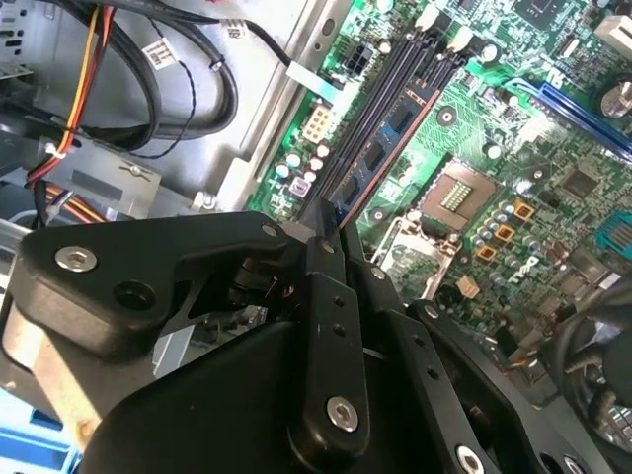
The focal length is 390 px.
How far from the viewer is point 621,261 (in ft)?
0.82

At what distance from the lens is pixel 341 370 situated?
71 mm

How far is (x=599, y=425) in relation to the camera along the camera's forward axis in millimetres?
211

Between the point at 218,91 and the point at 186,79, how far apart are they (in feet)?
0.06

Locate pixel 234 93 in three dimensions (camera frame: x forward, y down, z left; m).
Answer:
(0.232, -0.085, 0.048)

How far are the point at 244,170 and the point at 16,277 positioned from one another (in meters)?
0.20

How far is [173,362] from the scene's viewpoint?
20.6 cm

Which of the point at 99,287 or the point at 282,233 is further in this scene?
the point at 282,233

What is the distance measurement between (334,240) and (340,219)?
20 millimetres

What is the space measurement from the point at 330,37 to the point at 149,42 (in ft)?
0.33

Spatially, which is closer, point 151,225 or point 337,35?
point 151,225

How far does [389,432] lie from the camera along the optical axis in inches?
2.81

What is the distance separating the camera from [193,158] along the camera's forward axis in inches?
10.13

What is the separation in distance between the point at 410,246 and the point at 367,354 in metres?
0.19

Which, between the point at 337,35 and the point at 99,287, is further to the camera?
the point at 337,35

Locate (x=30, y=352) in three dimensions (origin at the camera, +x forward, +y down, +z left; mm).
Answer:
(68, 20, 50)

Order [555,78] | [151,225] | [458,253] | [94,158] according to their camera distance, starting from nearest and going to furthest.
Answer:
[151,225], [94,158], [555,78], [458,253]

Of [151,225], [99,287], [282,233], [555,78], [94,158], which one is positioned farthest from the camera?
[555,78]

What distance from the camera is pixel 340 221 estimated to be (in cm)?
14.7

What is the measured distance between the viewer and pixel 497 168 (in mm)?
249

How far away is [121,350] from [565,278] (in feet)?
1.03

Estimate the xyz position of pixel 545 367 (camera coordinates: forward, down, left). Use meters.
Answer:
(0.252, 0.086, -0.150)

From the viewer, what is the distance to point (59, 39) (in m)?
0.22
